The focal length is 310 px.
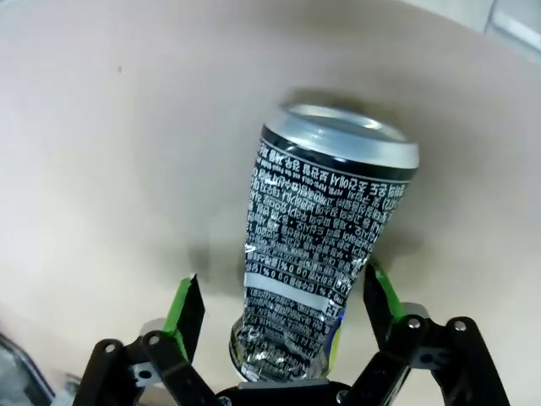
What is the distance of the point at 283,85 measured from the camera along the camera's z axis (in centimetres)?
10.6

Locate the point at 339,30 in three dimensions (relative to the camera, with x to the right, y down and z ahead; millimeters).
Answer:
(23, -63, 95)

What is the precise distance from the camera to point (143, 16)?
99 mm

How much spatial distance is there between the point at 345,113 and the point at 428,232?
2.46 inches

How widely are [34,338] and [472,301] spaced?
1.147ft

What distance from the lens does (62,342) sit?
0.648 feet

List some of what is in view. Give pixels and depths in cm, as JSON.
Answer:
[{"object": "dark can", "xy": [321, 255], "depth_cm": 9.4}]

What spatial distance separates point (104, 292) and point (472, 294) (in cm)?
20.6

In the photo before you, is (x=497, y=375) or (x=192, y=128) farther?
(x=192, y=128)

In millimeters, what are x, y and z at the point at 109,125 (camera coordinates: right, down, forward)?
(-73, -37, 119)

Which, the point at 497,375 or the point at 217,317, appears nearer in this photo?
the point at 497,375

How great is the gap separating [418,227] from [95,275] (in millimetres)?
171

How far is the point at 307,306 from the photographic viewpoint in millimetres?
100

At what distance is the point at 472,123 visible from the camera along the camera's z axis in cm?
10.1

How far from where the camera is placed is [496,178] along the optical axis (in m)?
0.107

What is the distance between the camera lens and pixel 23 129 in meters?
0.125

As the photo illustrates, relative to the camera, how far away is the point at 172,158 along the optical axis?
12.2 cm

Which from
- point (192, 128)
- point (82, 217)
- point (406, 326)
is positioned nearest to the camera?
point (406, 326)
